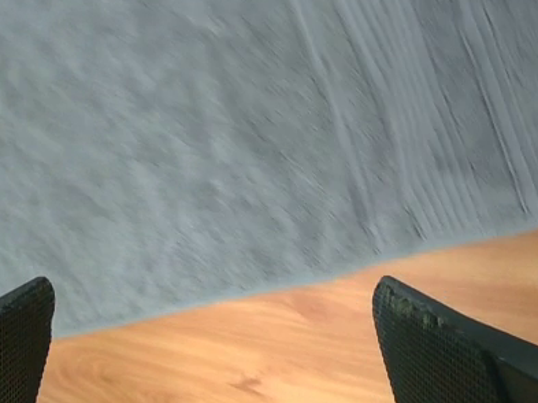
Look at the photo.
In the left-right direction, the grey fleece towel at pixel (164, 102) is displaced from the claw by 3cm left.
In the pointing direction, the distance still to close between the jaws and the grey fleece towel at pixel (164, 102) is 16cm.
